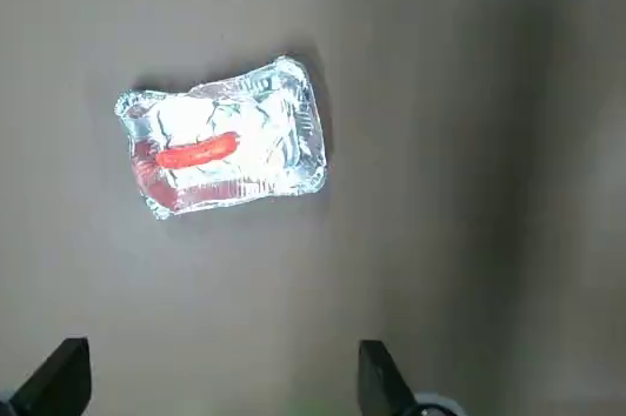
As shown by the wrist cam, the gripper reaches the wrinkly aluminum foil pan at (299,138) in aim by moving up.
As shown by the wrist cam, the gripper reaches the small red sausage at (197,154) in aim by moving up.
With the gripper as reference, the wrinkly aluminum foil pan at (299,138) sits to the right.
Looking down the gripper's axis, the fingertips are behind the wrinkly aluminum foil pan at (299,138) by 41.2 cm.
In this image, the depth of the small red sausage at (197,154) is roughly 56.4 cm.
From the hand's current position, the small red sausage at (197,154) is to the left.
